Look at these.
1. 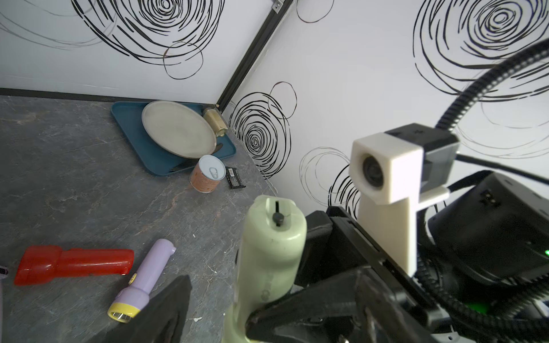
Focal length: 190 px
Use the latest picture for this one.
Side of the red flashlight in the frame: left.
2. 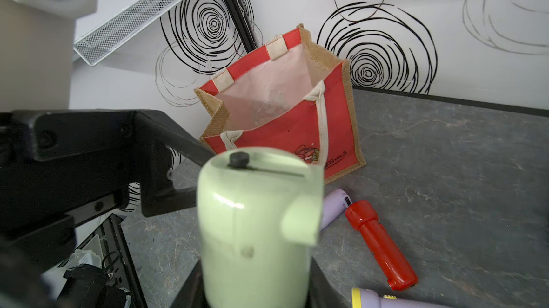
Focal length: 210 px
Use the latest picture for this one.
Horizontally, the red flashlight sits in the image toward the right.
